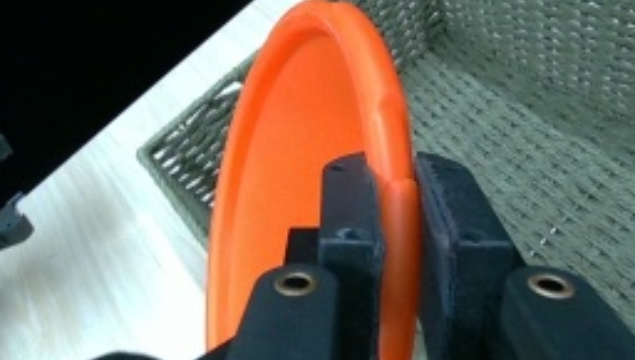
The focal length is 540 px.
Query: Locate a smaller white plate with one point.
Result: smaller white plate not found
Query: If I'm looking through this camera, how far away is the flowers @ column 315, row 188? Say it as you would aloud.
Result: no flowers in view
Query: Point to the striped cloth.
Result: not in this picture
